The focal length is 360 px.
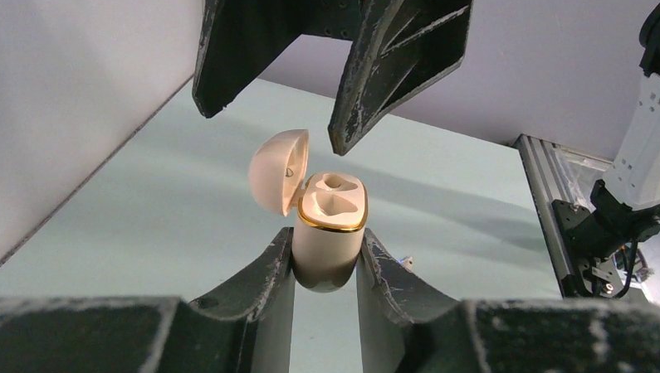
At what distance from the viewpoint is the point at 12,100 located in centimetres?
37.1

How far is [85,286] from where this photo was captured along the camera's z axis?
0.40m

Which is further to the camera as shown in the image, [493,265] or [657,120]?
[493,265]

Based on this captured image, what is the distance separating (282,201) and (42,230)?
0.47 meters

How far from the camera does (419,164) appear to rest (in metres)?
0.67

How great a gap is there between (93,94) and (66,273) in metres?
0.24

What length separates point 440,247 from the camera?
0.54m

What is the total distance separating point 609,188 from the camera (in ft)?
1.65

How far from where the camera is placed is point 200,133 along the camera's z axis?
0.61 m

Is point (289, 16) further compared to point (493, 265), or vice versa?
point (493, 265)

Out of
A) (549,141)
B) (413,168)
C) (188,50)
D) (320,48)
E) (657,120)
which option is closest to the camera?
(657,120)

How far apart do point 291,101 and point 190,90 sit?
0.20 meters

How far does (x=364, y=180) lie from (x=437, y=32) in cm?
46.7

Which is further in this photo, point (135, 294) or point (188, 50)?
point (188, 50)

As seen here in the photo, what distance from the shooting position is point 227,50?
152mm

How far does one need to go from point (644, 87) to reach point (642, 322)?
48.3 cm

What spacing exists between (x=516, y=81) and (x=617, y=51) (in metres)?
0.17

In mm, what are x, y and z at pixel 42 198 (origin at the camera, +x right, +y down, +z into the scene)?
(-358, 15, 444)

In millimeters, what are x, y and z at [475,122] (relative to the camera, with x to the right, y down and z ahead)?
(331, -147, 810)

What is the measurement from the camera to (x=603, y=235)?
534 millimetres

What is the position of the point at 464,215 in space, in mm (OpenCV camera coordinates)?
(225, 49, 594)

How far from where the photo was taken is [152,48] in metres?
0.58

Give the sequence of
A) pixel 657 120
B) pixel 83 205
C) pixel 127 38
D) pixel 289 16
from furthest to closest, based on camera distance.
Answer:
pixel 127 38 > pixel 83 205 > pixel 657 120 > pixel 289 16
